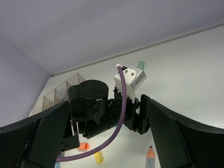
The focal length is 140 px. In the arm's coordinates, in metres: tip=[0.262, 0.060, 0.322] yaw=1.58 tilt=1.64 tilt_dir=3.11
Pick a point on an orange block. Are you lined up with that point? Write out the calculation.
Orange block: pixel (83, 146)
Going straight down, the gripper lands at: (171, 167)
Gap right in the image ≈ -0.275 m
Gap up in the image ≈ 0.095 m
Image right, in the arm's axes = (cos(yaw), sin(yaw)) = (cos(1.58), sin(1.58)) = (-0.009, 1.000)
Image up, in the arm's axes = (-sin(yaw), cos(yaw)) = (-1.000, -0.009)
Move = gap right * image right + gap up * image up = -0.275 * (-0.009, 1.000) + 0.095 * (-1.000, -0.009) = (-0.093, -0.276) m
New position = tip + move = (0.262, 0.060) + (-0.093, -0.276) = (0.169, -0.216) m
Distance to move = sqrt((-0.093)^2 + (-0.276)^2) = 0.291 m
Lined up (within 0.02 m)? 0.291 >= 0.02, so no
